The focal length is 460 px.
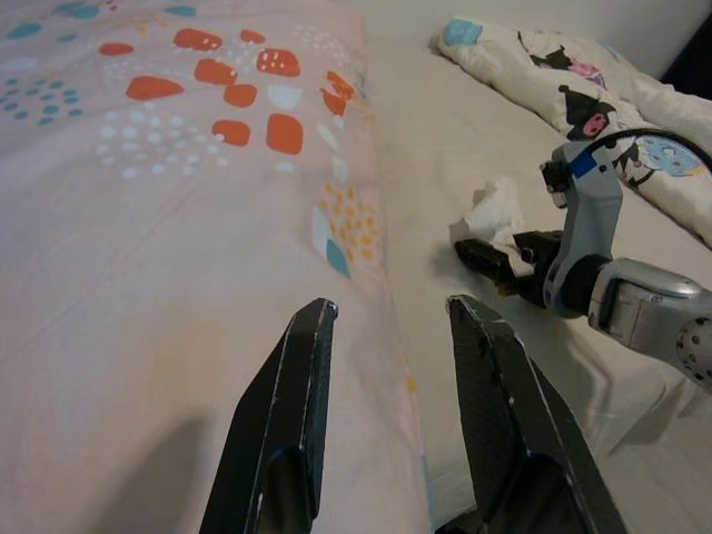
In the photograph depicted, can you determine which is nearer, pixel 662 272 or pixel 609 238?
pixel 662 272

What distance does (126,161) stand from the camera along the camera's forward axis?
0.714 feet

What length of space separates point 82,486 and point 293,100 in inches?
9.74

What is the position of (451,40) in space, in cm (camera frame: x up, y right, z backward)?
(50.7, 20.2, -101.2)

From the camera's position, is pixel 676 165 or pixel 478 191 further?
pixel 676 165

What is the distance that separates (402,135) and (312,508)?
0.548 m

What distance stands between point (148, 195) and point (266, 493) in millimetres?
179

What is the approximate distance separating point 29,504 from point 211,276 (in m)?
0.094

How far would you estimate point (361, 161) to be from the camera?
0.326 meters

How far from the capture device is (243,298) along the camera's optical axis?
0.626 ft

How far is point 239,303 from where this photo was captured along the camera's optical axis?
18.9 cm

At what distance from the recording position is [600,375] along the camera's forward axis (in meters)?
0.374

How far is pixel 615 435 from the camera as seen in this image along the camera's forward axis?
15.14 inches

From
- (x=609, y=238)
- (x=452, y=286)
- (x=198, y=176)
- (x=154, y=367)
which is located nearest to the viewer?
(x=154, y=367)

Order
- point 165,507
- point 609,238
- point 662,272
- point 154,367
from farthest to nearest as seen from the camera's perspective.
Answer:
point 609,238, point 662,272, point 154,367, point 165,507

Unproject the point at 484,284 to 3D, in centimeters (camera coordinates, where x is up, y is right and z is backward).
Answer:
(-1.5, 11.2, -41.3)

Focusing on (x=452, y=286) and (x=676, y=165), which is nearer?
(x=452, y=286)

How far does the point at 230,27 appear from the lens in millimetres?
352

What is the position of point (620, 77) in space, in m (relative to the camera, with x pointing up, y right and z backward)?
(0.482, 0.657, -1.147)

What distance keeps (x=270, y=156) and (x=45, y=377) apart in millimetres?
156

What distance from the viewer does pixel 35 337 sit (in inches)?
6.20

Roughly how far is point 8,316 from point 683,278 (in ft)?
1.206

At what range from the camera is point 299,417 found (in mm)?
71
